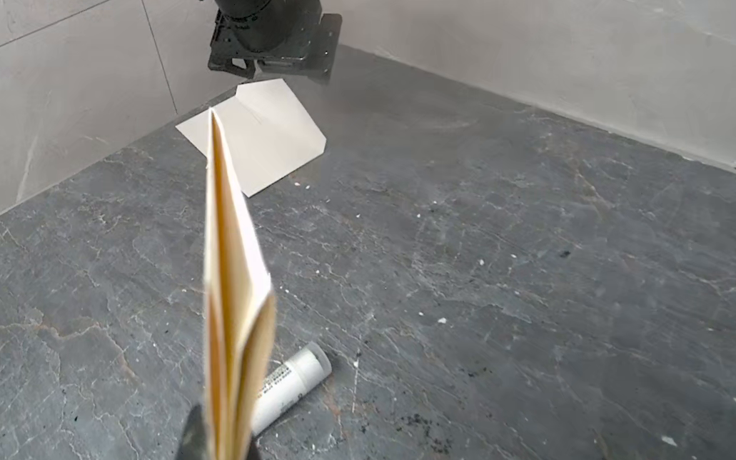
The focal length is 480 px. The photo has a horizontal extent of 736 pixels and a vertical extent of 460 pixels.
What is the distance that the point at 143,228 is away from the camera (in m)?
0.519

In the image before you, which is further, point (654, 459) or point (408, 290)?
point (408, 290)

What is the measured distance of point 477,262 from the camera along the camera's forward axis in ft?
1.557

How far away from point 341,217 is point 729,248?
11.77 inches

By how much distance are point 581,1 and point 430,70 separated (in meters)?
0.200

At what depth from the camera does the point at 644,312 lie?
441 millimetres

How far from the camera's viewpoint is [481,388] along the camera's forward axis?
0.396m

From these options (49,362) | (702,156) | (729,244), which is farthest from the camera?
(702,156)

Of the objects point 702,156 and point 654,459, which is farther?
point 702,156

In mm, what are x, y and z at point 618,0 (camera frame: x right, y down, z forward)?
(235, -216, 540)

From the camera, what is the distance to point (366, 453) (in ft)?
1.193

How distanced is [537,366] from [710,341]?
0.112 m

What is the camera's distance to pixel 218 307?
0.295ft

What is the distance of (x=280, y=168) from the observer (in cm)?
58.1

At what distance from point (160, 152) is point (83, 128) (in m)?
0.165

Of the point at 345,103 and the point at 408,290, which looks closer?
the point at 408,290

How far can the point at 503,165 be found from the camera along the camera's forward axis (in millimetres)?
563

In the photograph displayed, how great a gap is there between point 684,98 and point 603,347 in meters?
0.273

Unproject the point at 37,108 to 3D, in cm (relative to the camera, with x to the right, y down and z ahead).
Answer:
(-48.2, -16.2, 59.6)

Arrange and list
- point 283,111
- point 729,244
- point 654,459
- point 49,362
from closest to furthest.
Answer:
point 654,459
point 49,362
point 729,244
point 283,111

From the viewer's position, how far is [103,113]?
26.56 inches

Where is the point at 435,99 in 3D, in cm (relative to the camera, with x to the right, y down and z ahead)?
(8.1, -16.1, 66.2)

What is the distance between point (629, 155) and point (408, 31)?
1.065 feet
